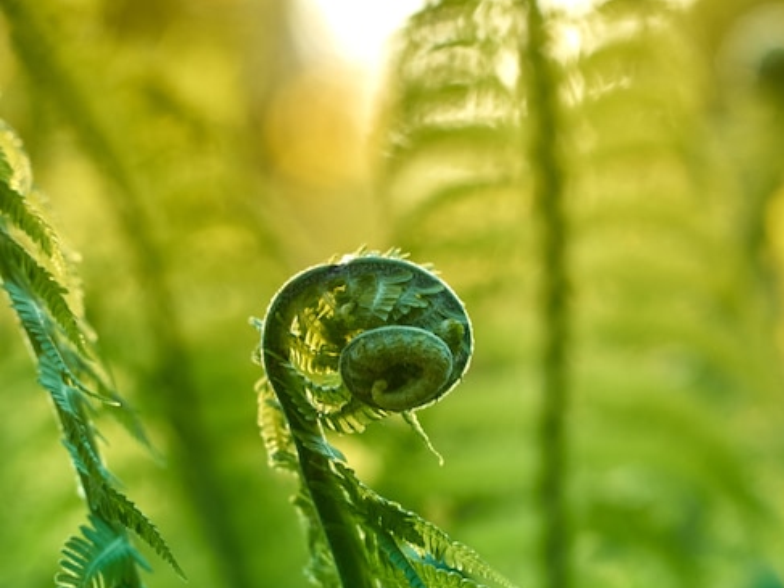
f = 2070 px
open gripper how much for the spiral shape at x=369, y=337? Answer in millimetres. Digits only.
40
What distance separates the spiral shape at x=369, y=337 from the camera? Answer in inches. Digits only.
15.2
